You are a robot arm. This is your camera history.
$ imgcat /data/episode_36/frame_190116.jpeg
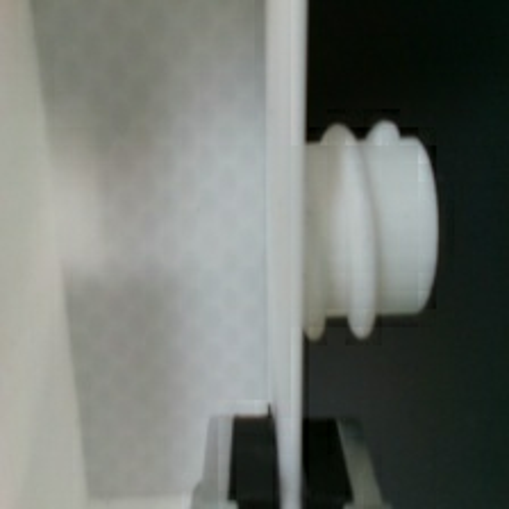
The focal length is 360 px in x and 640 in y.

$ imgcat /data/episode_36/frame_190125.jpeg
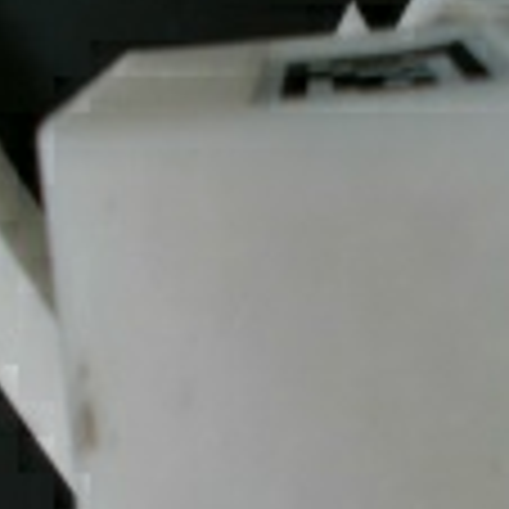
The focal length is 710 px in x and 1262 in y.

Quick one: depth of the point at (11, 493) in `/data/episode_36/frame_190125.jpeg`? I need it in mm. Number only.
252
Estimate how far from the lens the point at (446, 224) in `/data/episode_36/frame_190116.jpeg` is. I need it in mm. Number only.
112
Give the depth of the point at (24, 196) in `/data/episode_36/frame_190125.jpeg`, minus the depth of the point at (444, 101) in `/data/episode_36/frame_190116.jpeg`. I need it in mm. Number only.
129
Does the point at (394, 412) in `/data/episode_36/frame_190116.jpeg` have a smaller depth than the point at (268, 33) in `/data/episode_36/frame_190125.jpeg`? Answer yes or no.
yes
